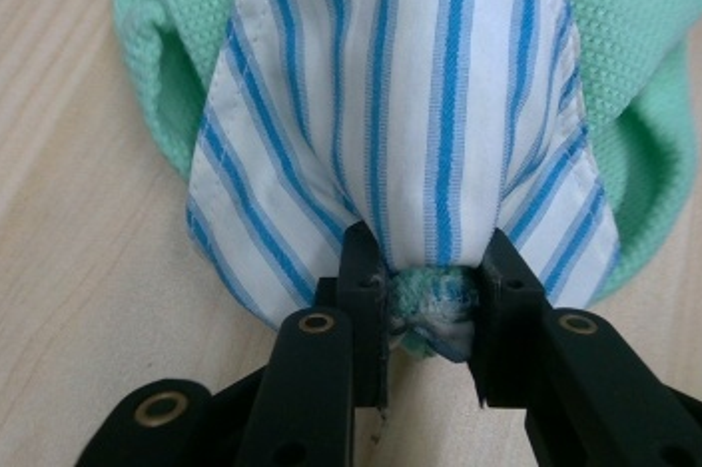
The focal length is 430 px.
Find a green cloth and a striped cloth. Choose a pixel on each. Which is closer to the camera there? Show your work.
Green cloth: pixel (633, 20), depth ≈ 10.5 cm
Striped cloth: pixel (395, 112), depth ≈ 7.7 cm
Depths: 7.7 < 10.5
Closer: striped cloth
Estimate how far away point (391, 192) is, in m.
0.081
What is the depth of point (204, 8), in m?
0.101
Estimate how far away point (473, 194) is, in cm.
8.1
